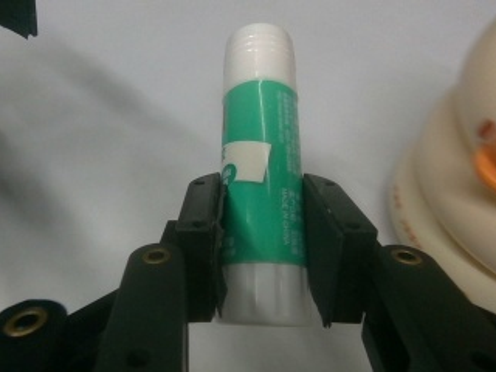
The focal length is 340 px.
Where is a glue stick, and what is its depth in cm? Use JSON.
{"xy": [262, 248], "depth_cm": 7.7}
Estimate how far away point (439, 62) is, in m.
0.230
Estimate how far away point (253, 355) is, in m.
0.144
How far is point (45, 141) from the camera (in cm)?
21.1
